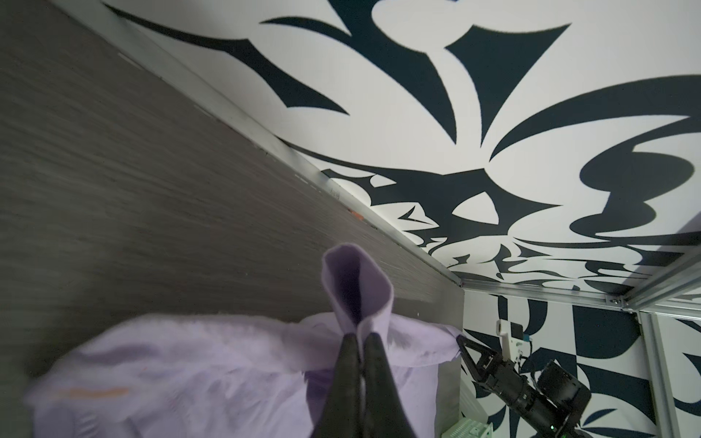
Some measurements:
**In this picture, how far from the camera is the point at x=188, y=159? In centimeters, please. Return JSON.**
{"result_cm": 19.1}

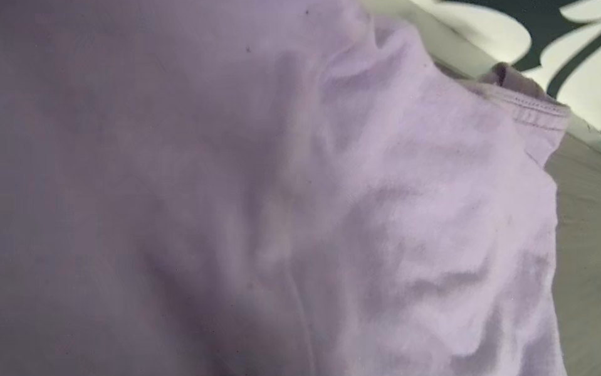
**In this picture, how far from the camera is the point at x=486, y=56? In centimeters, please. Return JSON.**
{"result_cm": 25.1}

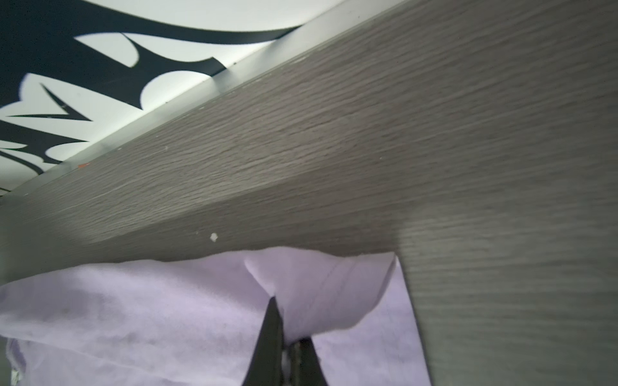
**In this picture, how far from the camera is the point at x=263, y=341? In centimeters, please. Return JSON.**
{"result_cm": 7.3}

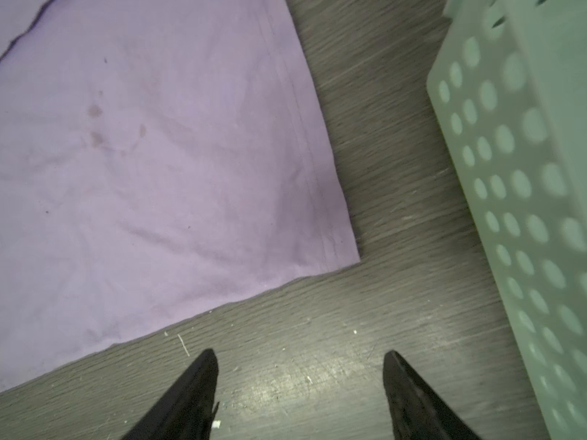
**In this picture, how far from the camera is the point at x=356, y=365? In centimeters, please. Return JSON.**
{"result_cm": 14.9}

